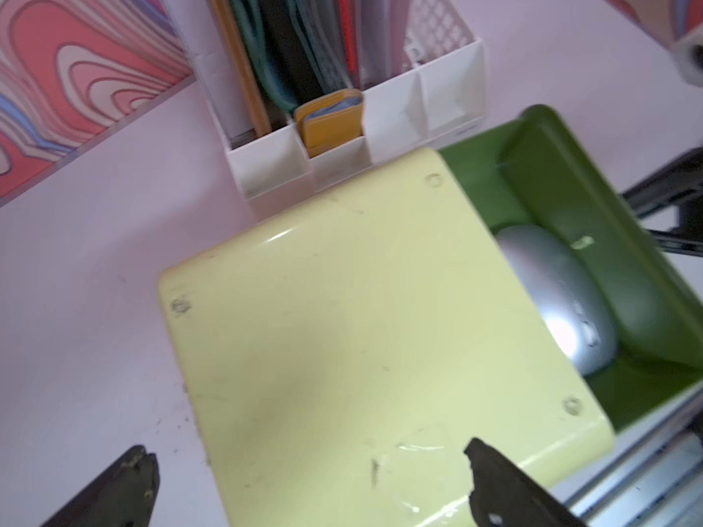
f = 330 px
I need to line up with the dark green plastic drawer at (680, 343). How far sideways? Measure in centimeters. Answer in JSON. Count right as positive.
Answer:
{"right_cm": 24.4}
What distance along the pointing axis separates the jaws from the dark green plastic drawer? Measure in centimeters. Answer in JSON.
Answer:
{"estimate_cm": 11.1}
